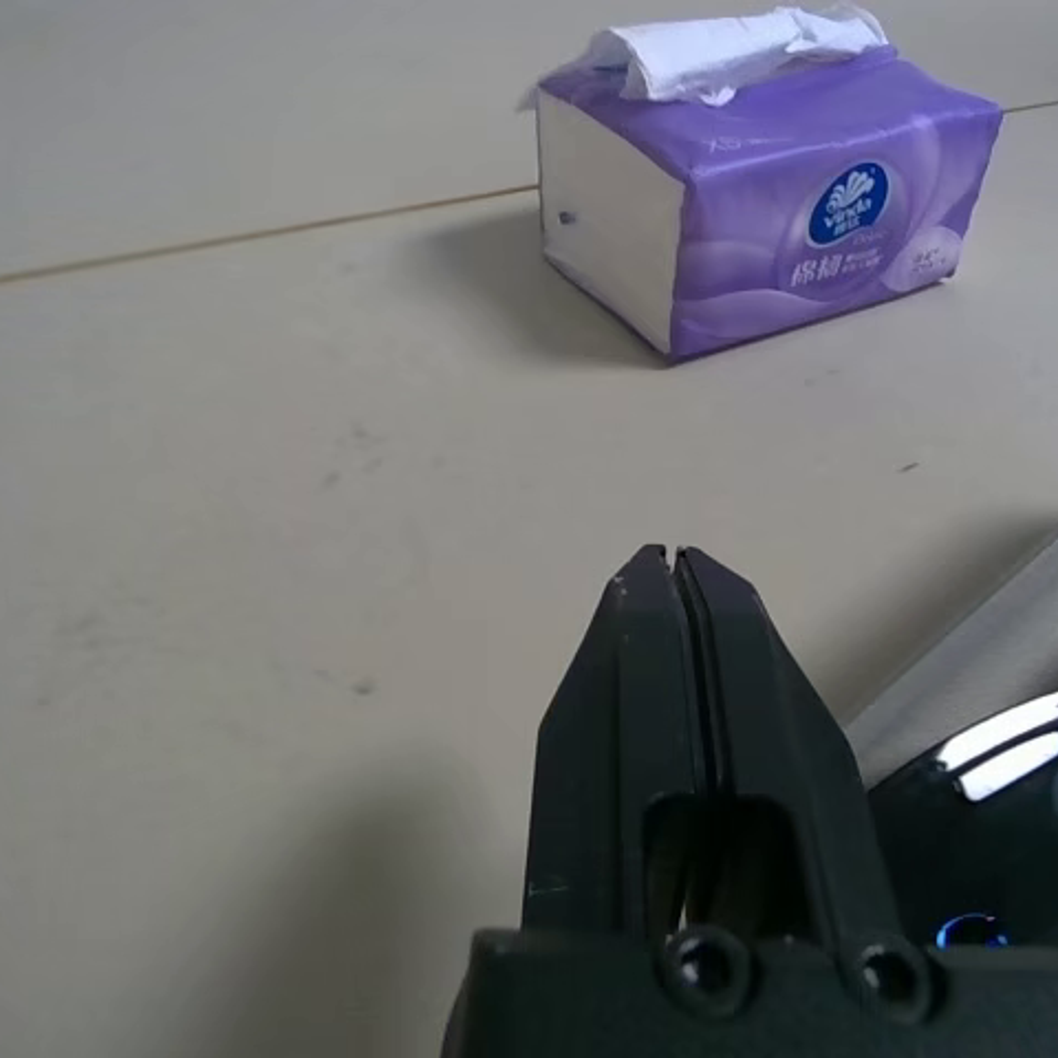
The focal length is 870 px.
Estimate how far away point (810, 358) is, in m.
0.28
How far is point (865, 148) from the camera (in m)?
0.25
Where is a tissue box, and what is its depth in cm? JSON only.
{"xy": [796, 203], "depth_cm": 25.1}
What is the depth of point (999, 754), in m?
0.13
